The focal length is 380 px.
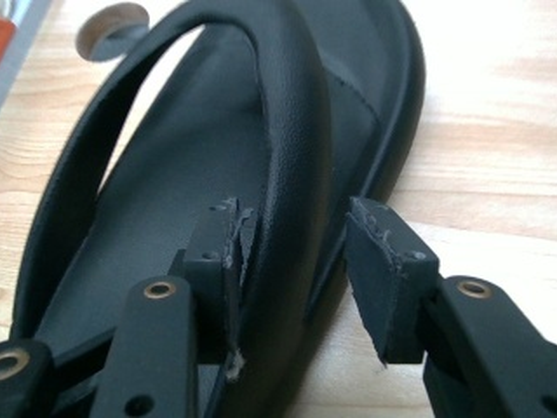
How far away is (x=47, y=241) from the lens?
15.6 cm

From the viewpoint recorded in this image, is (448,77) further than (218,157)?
Yes

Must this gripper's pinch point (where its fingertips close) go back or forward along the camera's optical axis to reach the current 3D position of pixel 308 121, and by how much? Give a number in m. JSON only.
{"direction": "back", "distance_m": 0.022}

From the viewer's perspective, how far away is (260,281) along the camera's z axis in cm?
8.2

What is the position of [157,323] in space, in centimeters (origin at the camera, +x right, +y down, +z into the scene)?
(-1.9, 1.8, 5.9)

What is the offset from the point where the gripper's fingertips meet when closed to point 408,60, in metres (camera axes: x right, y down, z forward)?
(0.043, -0.061, 0.026)

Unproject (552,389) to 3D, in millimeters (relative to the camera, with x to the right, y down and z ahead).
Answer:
(34, 23, 49)

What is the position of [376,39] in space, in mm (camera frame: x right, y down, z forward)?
(40, -69, 154)

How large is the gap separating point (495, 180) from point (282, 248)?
11.4 centimetres

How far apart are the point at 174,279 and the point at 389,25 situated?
0.445 feet

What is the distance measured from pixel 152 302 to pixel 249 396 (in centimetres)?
4.4

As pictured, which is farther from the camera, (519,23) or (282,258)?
(519,23)

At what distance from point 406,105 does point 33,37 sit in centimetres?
24.5

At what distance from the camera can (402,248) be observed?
72mm

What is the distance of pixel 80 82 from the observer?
218 millimetres

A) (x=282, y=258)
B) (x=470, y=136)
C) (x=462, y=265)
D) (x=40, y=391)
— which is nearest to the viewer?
(x=40, y=391)

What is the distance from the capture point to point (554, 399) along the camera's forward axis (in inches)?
1.88

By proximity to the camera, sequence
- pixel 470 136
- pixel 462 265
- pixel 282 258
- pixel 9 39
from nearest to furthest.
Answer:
pixel 282 258
pixel 462 265
pixel 470 136
pixel 9 39

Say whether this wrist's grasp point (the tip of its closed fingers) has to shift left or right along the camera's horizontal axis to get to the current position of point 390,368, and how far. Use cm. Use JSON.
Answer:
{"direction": "right", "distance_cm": 3.5}

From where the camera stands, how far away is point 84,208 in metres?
0.162

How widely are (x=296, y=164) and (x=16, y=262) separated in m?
0.162

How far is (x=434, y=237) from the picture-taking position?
15.0 cm

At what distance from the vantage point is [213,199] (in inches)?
5.47

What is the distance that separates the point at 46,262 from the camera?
156 millimetres

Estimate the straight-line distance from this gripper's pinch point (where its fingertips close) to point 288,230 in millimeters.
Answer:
28

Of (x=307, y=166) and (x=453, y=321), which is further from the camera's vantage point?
(x=307, y=166)

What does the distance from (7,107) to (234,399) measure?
0.228m
